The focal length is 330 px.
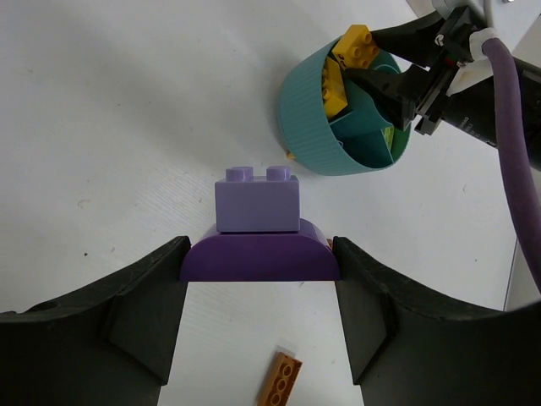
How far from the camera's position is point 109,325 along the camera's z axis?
0.075 metres

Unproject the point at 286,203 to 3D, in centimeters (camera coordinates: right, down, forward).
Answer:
(0.5, -0.2, 12.5)

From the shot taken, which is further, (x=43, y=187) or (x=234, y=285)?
(x=234, y=285)

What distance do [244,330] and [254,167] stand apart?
183 millimetres

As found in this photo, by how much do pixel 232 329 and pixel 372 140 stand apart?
0.853ft

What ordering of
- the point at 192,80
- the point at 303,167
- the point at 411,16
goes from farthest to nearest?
the point at 411,16 → the point at 303,167 → the point at 192,80

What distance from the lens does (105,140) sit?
0.295m

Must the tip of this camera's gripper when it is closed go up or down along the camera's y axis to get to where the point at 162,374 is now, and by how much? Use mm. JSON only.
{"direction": "down", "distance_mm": 40}

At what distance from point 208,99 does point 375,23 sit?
0.335 metres

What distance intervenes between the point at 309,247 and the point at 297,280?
0.046 ft

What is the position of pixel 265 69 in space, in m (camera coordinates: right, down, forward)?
(-0.009, -0.165, 0.395)

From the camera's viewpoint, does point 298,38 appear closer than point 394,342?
No

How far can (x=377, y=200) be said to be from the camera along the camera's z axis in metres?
0.500

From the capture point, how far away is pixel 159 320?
0.107m

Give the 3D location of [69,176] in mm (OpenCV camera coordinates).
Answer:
(-172, -27, 278)

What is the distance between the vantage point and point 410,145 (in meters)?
0.555

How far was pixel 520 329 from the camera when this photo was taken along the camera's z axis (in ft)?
0.133

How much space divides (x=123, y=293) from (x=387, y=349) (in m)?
0.067

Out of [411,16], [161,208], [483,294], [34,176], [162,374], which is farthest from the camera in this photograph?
[483,294]

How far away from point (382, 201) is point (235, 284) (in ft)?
0.891

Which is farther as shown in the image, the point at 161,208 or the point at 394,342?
the point at 161,208

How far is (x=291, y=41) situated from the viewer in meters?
0.419

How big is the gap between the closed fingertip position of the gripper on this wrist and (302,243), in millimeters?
29

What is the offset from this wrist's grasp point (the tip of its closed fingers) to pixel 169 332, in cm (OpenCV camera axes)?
(-3.1, 2.8, -3.2)

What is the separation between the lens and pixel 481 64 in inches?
8.31

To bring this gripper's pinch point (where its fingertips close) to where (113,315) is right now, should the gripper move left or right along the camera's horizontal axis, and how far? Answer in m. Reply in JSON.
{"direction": "left", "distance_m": 0.031}

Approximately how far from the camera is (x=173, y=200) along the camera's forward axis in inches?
12.89
